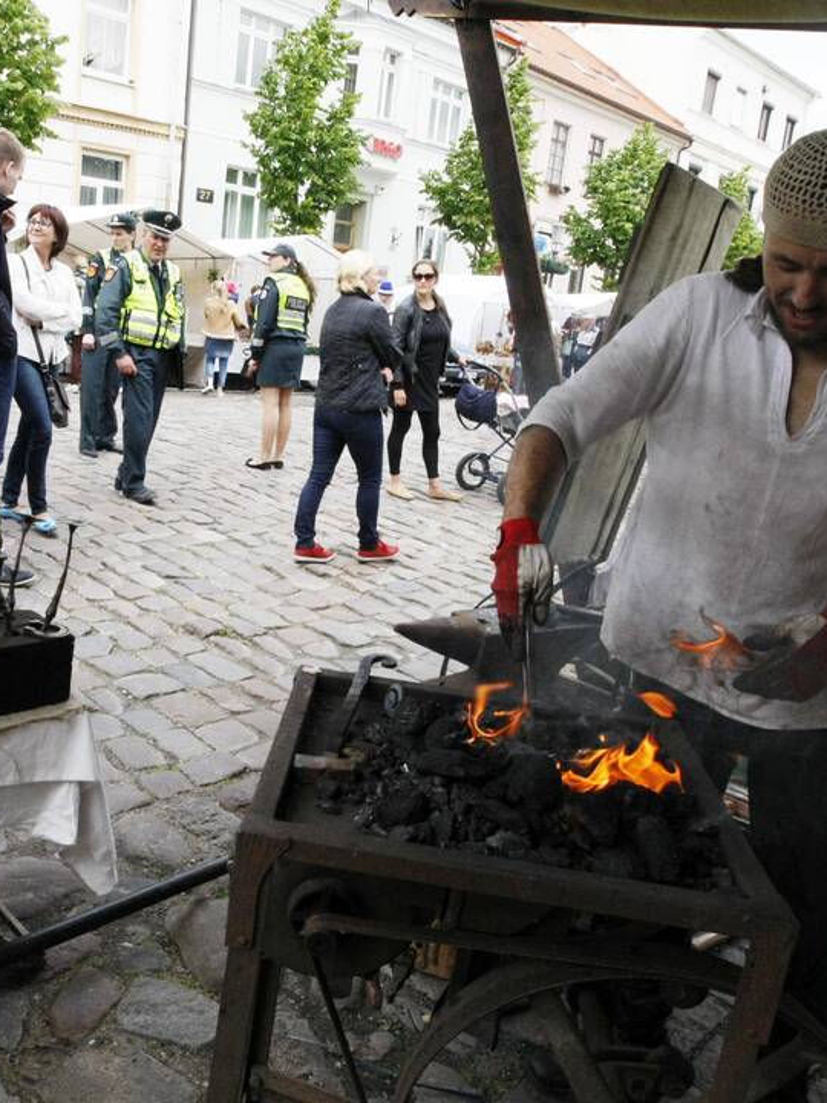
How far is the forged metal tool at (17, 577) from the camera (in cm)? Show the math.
Opposite edges: (10, 508), (19, 630)
Actual size across the line of sight ~ 29.3 cm
Size in pixels = sqrt((19 - 10)**2 + (630 - 508)**2) = 122 px
Focal length ~ 1020 px
Depth = focal length * actual size / size in pixels = 1020 * 29.3 / 122 = 245.0 cm
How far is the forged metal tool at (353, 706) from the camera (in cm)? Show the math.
Opposite edges: (386, 653), (323, 752)
Actual size across the line of sight ~ 25.8 cm
Size in pixels = sqrt((386 - 323)**2 + (752 - 653)**2) = 117 px
Depth = focal length * actual size / size in pixels = 1020 * 25.8 / 117 = 224.9 cm
